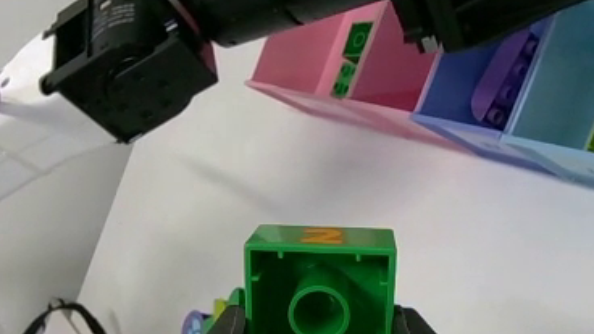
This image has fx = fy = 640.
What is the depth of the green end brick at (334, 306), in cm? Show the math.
True span ≈ 3.1 cm
Opposite edges: (245, 304), (392, 308)
Apparent span = sqrt((392 - 245)^2 + (308 - 304)^2) = 147 px
Depth = focal length * true span / apparent span = 640 * 3.1 / 147 = 13.5 cm
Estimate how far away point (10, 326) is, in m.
0.997
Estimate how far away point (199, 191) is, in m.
0.740
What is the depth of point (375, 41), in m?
0.457
